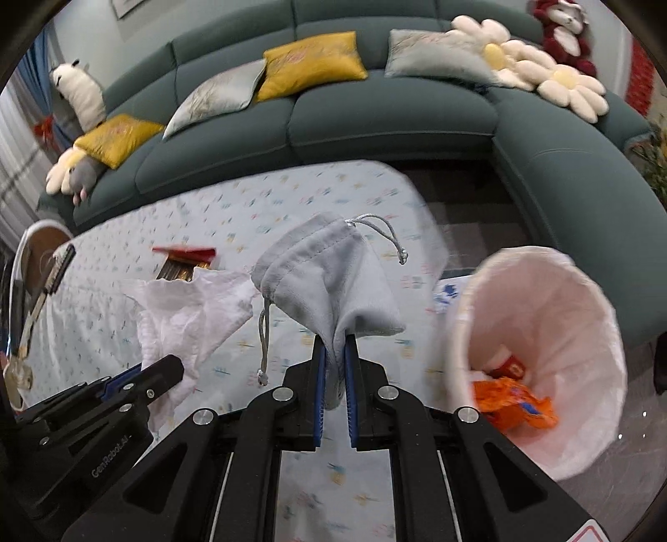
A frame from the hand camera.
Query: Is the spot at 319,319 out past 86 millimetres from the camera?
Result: Yes
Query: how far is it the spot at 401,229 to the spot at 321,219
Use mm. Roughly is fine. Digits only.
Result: 182
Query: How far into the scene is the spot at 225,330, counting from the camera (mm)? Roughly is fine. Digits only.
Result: 158
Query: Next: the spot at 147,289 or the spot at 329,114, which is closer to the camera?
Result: spot at 147,289
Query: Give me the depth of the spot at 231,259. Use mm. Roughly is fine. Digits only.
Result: 330
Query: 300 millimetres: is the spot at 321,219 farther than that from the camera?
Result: No
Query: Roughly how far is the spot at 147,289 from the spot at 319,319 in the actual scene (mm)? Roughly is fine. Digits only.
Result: 123
